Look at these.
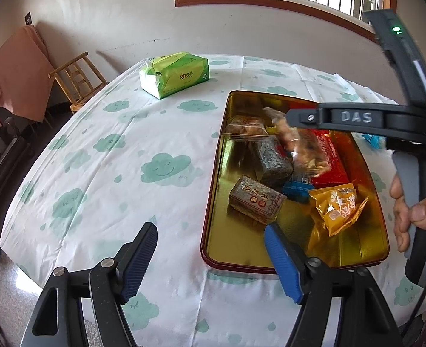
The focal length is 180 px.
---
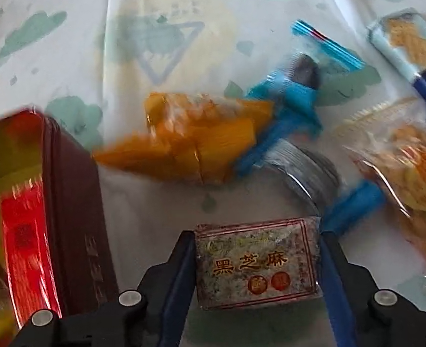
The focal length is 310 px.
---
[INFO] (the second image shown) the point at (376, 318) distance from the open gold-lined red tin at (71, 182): 12.2 cm
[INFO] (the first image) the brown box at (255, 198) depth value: 16.7 cm
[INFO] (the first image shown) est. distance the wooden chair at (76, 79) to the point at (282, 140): 165.9 cm
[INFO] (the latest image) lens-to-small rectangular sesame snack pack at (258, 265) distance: 11.3 cm
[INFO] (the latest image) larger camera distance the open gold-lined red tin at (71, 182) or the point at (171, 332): The open gold-lined red tin at (71, 182)
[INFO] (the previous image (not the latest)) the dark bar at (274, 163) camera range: 19.1 cm
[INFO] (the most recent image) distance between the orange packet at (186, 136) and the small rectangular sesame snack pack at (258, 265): 5.7 cm
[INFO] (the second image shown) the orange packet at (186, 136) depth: 12.2 cm
